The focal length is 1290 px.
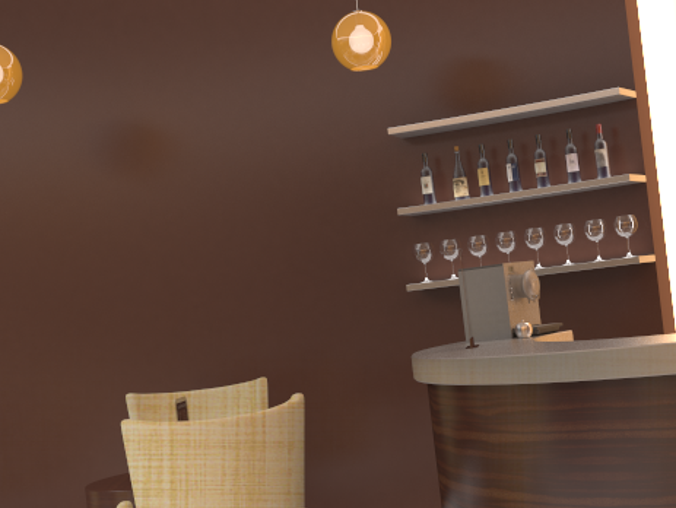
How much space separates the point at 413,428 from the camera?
7354 millimetres

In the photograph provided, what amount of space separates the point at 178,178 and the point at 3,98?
1.57 meters

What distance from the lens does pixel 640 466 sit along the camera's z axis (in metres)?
4.09

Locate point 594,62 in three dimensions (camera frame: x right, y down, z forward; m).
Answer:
(1.37, -1.02, 6.90)

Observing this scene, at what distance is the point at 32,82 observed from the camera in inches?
305

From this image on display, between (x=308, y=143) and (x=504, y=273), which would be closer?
(x=504, y=273)

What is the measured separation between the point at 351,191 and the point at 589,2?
170 cm

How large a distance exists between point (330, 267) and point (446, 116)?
1093 millimetres

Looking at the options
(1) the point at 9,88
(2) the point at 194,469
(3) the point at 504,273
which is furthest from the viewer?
(1) the point at 9,88

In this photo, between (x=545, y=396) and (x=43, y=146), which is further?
(x=43, y=146)

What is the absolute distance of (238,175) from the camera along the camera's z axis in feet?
25.0

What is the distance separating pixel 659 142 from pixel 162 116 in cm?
292

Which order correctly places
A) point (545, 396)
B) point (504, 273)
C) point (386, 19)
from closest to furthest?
point (545, 396)
point (504, 273)
point (386, 19)

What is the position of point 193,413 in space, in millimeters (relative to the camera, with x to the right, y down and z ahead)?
(-760, 845, 6844)

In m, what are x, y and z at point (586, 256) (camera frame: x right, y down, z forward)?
(1.34, 0.01, 6.95)

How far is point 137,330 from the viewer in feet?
25.1

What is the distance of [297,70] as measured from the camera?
7.56 m

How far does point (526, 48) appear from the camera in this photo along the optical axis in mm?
7092

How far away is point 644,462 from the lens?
4.09 metres

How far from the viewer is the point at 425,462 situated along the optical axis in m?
7.33

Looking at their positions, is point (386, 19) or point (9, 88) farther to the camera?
point (386, 19)

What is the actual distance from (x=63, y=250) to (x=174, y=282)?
26.8 inches

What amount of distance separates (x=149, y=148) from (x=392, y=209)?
4.88 feet
